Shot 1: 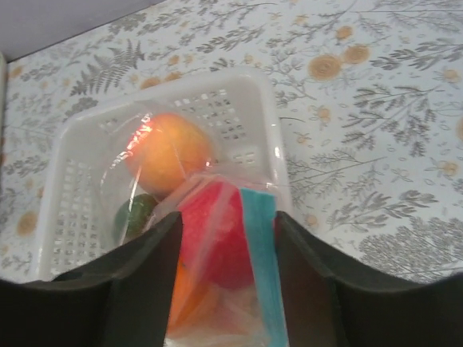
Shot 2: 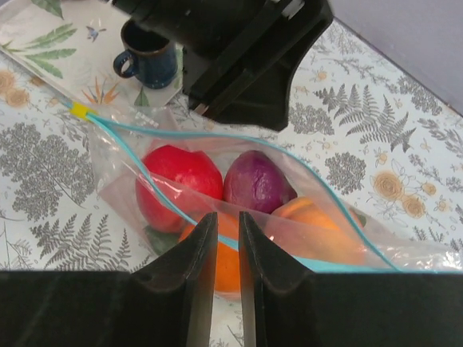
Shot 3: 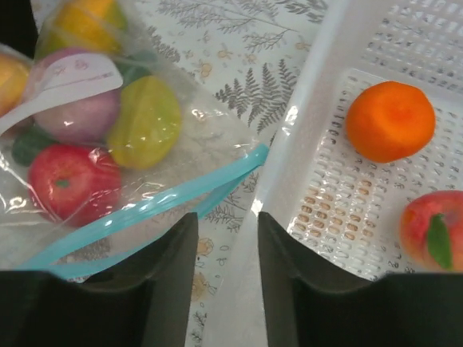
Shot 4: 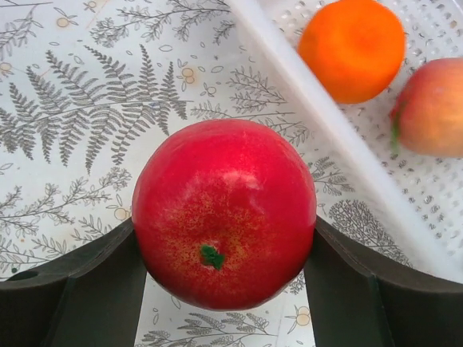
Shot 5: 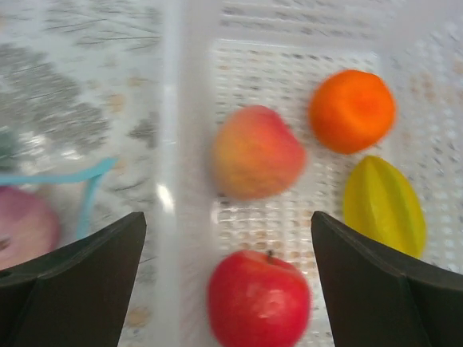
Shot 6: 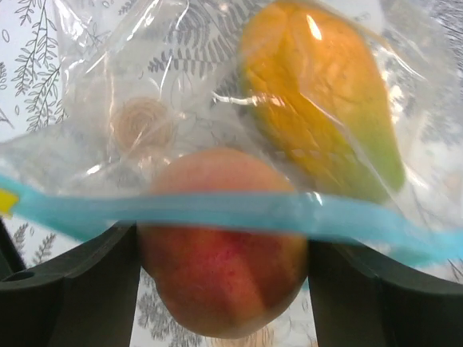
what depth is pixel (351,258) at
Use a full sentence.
Measured from the camera, pixel (351,258) is 3.5 inches away.
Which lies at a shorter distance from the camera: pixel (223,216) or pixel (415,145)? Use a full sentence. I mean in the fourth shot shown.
Of pixel (415,145) and pixel (223,216), the one nearer the lens is pixel (223,216).
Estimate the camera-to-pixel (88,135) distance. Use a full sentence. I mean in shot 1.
Looking through the camera, pixel (88,135) is about 14.8 inches away.
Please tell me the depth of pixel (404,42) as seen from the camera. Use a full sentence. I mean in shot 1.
Along the camera's viewing axis, pixel (404,42) is 14.7 inches out.
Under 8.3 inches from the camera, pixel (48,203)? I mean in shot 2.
nope
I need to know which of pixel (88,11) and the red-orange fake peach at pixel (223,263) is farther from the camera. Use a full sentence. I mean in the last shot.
Between the red-orange fake peach at pixel (223,263) and pixel (88,11), the one that lies farther from the camera is pixel (88,11).
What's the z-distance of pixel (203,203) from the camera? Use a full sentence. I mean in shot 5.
Pixel (203,203) sits 11.3 inches from the camera.
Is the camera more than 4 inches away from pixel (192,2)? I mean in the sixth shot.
yep
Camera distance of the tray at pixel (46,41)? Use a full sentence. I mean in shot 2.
The camera sees the tray at pixel (46,41) at a depth of 18.4 inches.
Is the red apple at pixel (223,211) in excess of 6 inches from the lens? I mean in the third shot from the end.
nope
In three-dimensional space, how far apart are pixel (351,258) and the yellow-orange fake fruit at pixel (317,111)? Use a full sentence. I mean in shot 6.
Pixel (351,258) and the yellow-orange fake fruit at pixel (317,111) sit about 2.9 inches from each other.
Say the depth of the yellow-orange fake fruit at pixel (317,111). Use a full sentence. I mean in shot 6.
The yellow-orange fake fruit at pixel (317,111) lies at roughly 5.5 inches from the camera.
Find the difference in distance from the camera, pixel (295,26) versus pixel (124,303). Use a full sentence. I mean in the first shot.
The depth gap between pixel (124,303) and the farther pixel (295,26) is 14.4 inches.
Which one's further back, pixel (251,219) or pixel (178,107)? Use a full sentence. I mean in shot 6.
Of the pair pixel (251,219) and pixel (178,107), the one farther out is pixel (178,107).
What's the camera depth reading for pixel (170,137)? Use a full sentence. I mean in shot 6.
Pixel (170,137) is at a depth of 7.7 inches.
